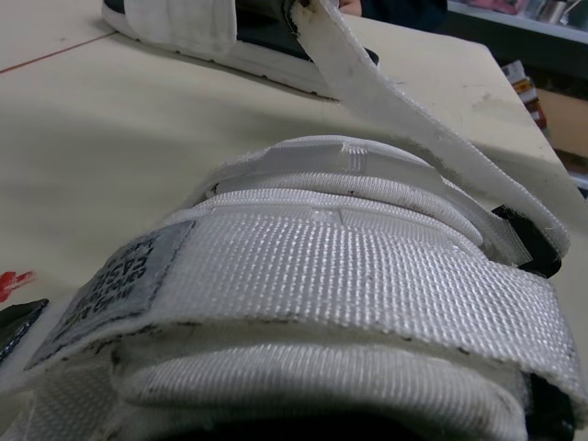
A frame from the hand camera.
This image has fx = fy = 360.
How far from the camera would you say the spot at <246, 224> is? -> 6.2 cm
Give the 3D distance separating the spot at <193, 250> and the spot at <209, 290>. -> 0.9 cm
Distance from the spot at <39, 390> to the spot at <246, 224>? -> 5.1 cm
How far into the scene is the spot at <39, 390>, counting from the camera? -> 6.7 cm
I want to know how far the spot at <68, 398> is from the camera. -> 6.5 cm
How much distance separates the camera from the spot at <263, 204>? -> 6.7 cm
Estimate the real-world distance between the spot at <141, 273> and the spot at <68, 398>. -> 2.7 cm
